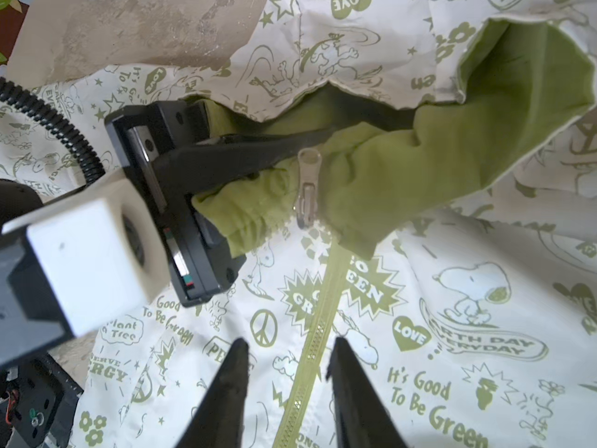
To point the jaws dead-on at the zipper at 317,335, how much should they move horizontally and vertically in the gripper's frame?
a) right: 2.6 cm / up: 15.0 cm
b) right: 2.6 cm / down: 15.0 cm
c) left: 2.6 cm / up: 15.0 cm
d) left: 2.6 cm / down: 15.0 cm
b) right: 2.6 cm / down: 15.0 cm
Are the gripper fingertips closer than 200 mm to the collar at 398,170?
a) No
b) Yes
b) Yes
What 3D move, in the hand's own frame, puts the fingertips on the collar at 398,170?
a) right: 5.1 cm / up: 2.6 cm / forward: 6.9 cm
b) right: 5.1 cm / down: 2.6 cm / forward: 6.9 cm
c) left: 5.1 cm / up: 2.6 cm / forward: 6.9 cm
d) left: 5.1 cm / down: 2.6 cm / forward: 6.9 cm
a) right: 5.1 cm / up: 2.6 cm / forward: 6.9 cm
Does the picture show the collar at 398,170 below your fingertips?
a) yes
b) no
b) no
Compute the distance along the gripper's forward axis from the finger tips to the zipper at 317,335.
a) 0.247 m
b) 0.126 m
b) 0.126 m
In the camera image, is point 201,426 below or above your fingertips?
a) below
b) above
a) below
